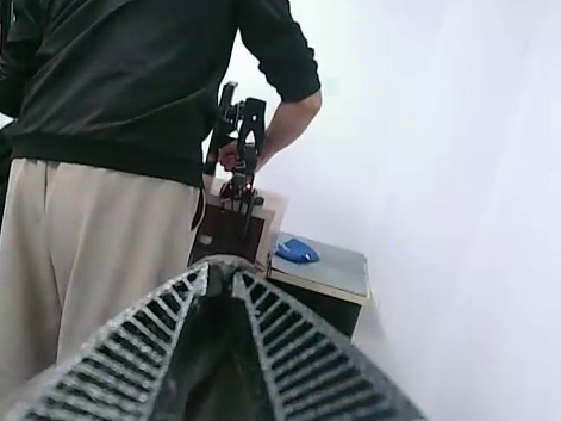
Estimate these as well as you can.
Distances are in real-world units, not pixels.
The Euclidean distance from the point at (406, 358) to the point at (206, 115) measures one hundred eighteen centimetres.
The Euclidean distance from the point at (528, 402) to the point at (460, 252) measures fifty-four centimetres.
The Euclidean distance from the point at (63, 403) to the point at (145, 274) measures seventy-six centimetres.
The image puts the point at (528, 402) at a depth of one hundred seven centimetres.
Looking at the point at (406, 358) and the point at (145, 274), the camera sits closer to the point at (145, 274).
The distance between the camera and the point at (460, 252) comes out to one hundred fifty-four centimetres.
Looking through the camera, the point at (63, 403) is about eight centimetres away.
